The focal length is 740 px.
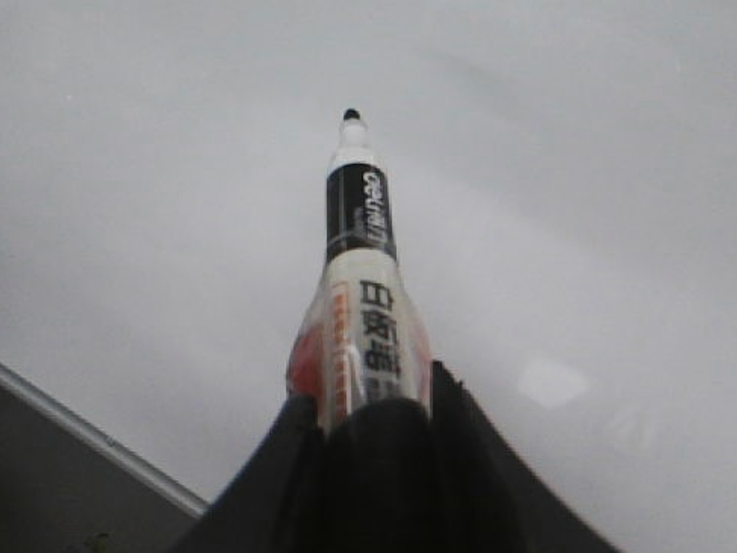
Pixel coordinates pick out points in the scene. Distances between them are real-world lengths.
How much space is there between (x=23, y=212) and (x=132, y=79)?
0.13 m

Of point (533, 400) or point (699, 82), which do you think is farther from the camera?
point (533, 400)

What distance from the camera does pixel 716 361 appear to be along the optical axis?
26.3 centimetres

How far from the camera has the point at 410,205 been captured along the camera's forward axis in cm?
30.1

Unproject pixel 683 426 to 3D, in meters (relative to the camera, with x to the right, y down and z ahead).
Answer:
(0.116, 0.055, 0.280)

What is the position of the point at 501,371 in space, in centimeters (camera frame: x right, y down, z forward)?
(5.5, 3.9, 31.1)

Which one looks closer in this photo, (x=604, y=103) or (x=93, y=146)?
(x=604, y=103)

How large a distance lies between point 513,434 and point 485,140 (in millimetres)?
127

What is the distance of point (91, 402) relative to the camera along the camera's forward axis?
475 mm

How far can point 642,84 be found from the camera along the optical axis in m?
0.24

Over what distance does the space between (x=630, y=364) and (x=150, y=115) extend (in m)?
0.24

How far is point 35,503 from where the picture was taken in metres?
1.16

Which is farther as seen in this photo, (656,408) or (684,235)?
(656,408)

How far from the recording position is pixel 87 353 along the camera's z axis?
456 mm

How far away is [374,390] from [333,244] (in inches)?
1.50

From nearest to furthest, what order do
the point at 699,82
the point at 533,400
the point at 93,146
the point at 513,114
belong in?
the point at 699,82 → the point at 513,114 → the point at 533,400 → the point at 93,146

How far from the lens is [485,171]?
0.28 metres

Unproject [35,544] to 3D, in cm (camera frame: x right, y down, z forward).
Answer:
(-49.1, 39.4, 112.5)

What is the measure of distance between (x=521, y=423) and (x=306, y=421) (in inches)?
9.13

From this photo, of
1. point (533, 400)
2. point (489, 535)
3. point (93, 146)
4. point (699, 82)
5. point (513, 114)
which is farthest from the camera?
point (93, 146)

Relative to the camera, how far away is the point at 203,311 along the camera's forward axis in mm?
389

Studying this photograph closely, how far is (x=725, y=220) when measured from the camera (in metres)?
0.24

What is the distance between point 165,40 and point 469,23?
0.14 metres
